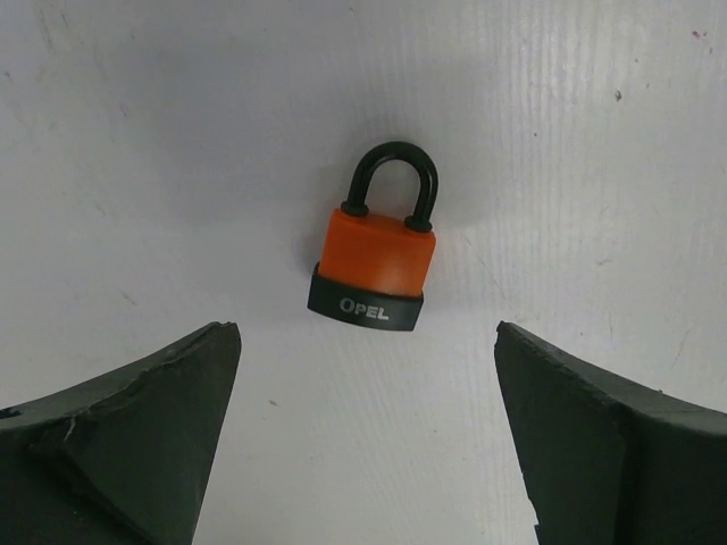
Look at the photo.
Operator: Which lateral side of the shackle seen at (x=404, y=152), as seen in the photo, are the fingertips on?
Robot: Left
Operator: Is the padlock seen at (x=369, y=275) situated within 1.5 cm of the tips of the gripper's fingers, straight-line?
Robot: No
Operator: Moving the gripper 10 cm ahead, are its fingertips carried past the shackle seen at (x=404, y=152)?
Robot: Yes
